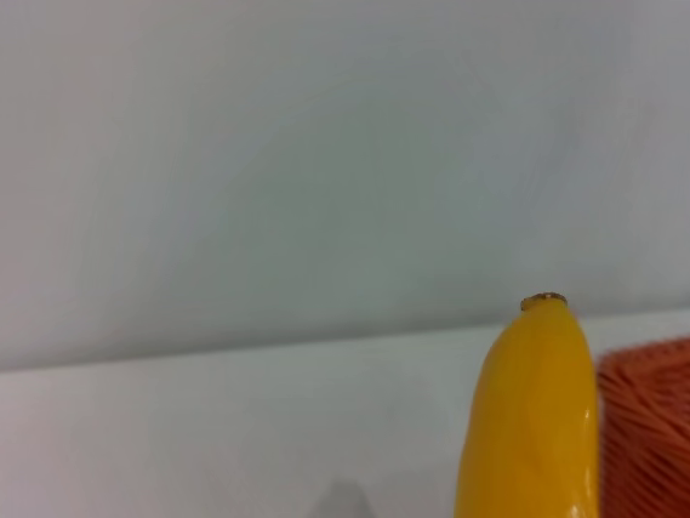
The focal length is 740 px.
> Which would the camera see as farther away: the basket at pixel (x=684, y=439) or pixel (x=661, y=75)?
Pixel (x=661, y=75).
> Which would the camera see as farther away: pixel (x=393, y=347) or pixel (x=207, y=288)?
Pixel (x=393, y=347).
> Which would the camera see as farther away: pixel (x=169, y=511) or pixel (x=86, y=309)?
Pixel (x=86, y=309).
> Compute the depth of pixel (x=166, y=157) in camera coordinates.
Approximately 36.7 cm.
